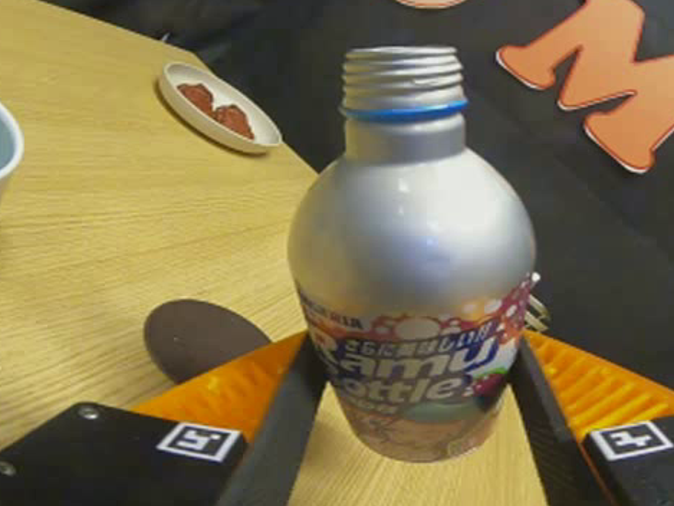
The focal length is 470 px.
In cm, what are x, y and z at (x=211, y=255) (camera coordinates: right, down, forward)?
(-10.0, 0.4, 36.7)

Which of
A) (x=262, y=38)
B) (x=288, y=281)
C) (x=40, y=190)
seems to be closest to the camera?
(x=40, y=190)

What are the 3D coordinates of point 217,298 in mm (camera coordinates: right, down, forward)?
(-85, 39, 327)

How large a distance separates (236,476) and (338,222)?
0.07m

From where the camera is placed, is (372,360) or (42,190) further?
(42,190)

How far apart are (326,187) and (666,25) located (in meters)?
0.87

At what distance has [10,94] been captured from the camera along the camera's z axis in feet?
0.94

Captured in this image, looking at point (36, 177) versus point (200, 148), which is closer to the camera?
point (36, 177)

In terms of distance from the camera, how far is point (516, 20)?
0.71 metres

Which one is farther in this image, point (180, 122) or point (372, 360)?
point (180, 122)

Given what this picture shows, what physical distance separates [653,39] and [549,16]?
0.664 feet

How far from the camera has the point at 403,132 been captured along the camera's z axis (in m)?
0.10

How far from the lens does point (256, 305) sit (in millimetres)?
356

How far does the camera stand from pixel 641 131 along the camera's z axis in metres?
0.66

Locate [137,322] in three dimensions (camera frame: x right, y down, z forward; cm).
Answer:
(-11.3, 4.9, 24.9)

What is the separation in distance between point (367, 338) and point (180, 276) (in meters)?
0.23

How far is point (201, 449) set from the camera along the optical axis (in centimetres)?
8.5

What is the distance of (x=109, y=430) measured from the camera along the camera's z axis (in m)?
0.09

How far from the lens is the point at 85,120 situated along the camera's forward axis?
14.04 inches

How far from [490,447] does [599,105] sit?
25.81 inches

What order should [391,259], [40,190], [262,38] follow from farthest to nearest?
1. [262,38]
2. [40,190]
3. [391,259]

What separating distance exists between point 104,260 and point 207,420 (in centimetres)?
19.8

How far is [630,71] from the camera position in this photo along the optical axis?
64.2cm
